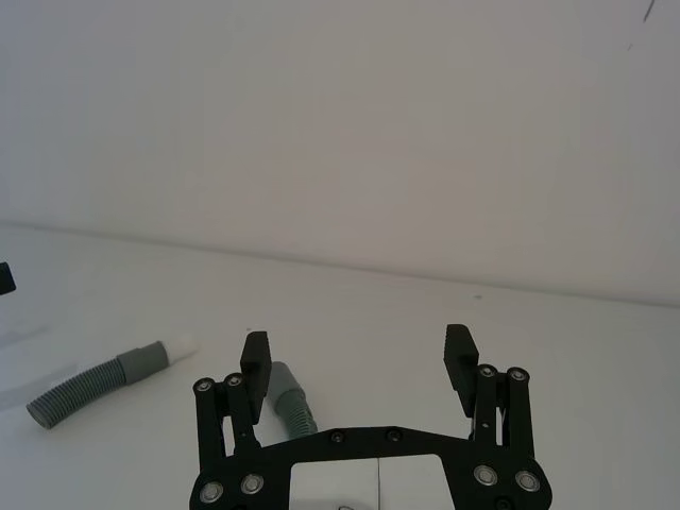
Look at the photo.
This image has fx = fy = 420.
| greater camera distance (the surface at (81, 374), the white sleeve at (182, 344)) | The white sleeve at (182, 344) |
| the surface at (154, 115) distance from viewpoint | 20 in |
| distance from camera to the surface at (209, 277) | 20 in |
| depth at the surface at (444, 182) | 20 in |
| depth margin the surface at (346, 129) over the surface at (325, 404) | 5 in |
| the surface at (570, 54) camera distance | 16 in |
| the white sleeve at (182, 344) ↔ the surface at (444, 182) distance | 13 in |
